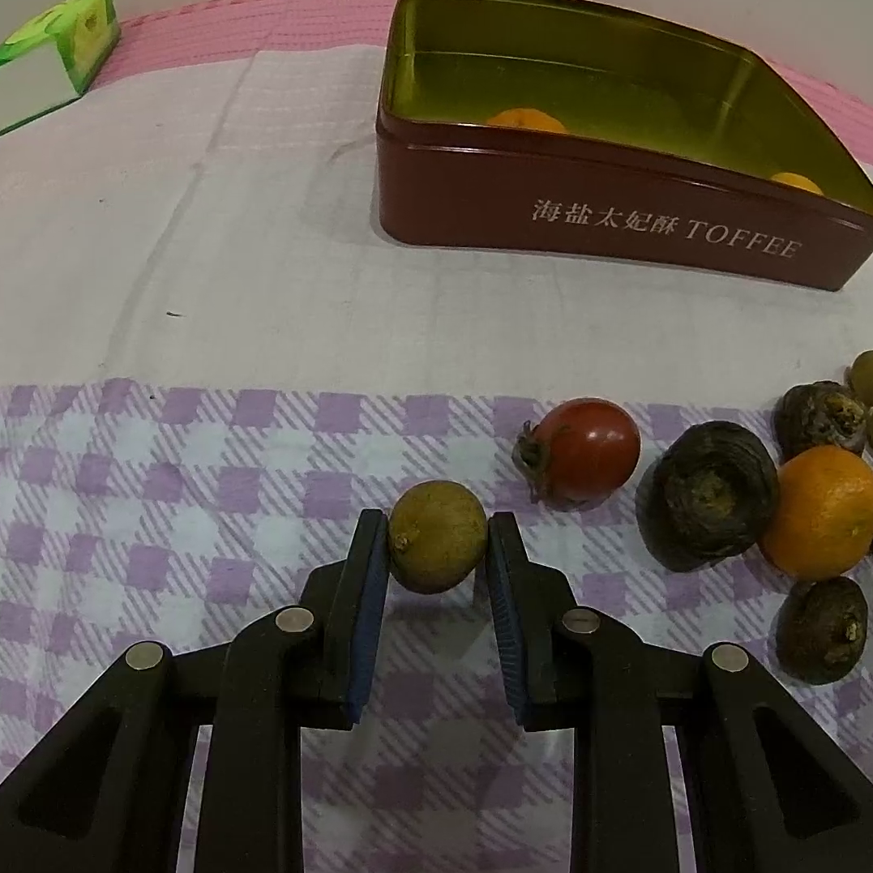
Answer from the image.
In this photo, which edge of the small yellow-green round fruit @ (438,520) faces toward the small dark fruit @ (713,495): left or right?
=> Right.
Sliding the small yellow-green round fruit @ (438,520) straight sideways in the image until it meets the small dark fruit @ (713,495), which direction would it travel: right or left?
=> Right.
